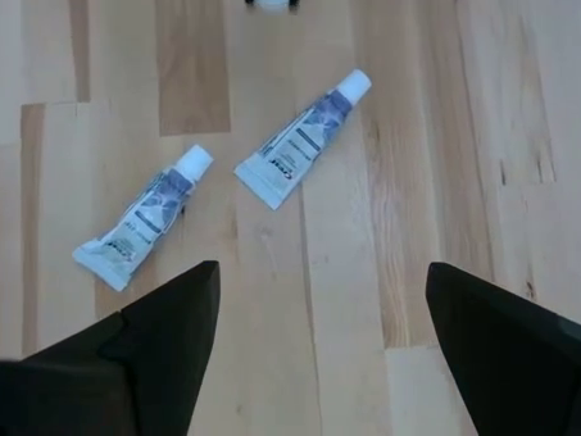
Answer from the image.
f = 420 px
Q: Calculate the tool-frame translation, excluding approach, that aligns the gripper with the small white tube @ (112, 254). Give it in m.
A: 0.113 m left and 0.057 m down
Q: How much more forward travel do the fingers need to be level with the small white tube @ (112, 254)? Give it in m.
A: Approx. 0.125 m
